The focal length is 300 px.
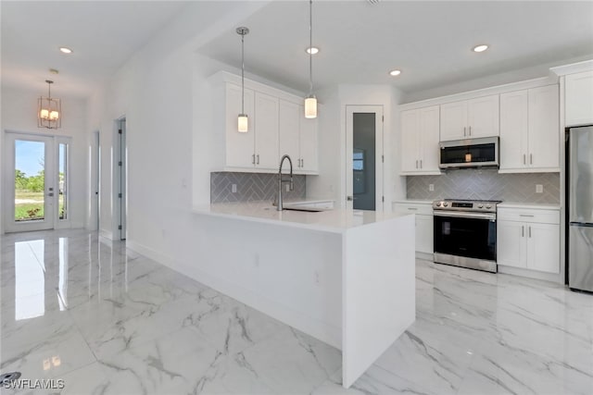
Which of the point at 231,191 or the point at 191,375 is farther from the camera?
the point at 231,191

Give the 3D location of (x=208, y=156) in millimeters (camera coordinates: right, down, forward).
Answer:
(-1024, -472, 3436)

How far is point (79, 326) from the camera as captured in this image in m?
2.27

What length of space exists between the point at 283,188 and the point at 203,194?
145 centimetres

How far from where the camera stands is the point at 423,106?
4551mm

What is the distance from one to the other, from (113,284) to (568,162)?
505 cm

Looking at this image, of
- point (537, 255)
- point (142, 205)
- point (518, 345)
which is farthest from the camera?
point (142, 205)

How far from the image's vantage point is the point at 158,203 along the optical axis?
156 inches

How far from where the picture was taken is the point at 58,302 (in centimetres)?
270

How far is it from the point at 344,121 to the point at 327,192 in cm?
115

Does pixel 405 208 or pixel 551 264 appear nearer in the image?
pixel 551 264

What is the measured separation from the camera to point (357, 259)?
171 cm

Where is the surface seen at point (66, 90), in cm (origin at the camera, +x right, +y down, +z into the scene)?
(-494, -231, 637)

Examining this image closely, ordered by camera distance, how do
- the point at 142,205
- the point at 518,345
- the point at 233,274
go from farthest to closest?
1. the point at 142,205
2. the point at 233,274
3. the point at 518,345

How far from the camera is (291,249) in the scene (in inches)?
93.4

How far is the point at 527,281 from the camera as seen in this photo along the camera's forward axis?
11.3 feet

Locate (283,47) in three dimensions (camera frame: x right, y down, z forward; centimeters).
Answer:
(-14, -168, 332)

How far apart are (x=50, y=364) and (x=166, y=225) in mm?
2164

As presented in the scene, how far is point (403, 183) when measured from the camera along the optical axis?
498 cm

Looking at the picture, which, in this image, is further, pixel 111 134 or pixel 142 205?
pixel 111 134

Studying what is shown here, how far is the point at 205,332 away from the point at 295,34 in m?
2.88

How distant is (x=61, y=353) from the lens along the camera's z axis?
74.7 inches

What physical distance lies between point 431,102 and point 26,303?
5372 millimetres
